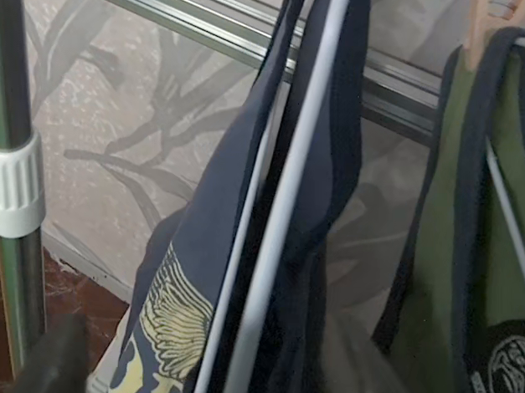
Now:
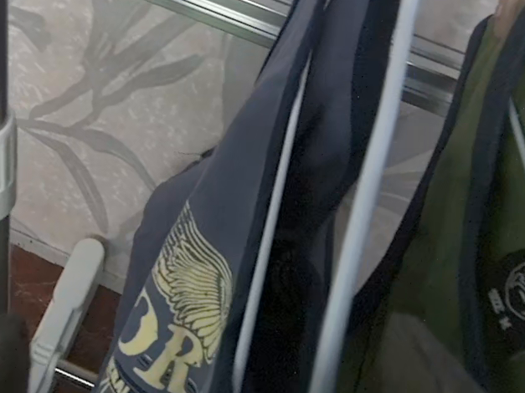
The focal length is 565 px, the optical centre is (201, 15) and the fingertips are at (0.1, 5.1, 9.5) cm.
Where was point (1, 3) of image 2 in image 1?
[18, 32]
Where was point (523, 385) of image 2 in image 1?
out of view
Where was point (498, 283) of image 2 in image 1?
[482, 365]
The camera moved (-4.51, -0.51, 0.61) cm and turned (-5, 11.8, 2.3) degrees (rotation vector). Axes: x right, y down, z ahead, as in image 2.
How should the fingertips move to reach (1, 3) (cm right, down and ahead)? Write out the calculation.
Same point in image 1: (18, 32)
Lens distortion: small
With the camera's turn undone = (18, 32) rotated by (5, -11.8, -2.3) degrees = (-122, -8)
Shift in x = -122 - 1 = -123 px
Pixels from centre = -122 - 201 = -323 px
Depth = (focal length × move right - pixels from centre × move ahead) / shift = (565 × (-4.51) - (-323) × 0.61) / (-123) = (-2548.15 - (-197.03)) / (-123) = -2351.12 / (-123) = 19.1 cm
Right of the camera = (x - centre x) × depth / focal length = (1 - 201) × 19.1 / 565 = -6.8 cm
Down from the camera = (y - centre y) × depth / focal length = (3 - 15) × 19.1 / 565 = -0.4 cm
Offset = (right, down, depth) - fingertips = (-6.8, -0.4, 19.1) - (0.1, 5.1, 9.5) = (-6.9, -5.5, 9.6) cm
Between the fingers? no
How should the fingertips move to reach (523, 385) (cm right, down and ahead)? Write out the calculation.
Same point in image 1: out of view, so can't triangulate
Estimated depth ≈ 18.0 cm
Right of the camera ≈ 10.3 cm
Down from the camera ≈ 11.0 cm
Offset = (right, down, depth) - fingertips = (10.3, 11.0, 18.0) - (0.1, 5.1, 9.5) = (10.2, 5.9, 8.5) cm
Between the fingers? no
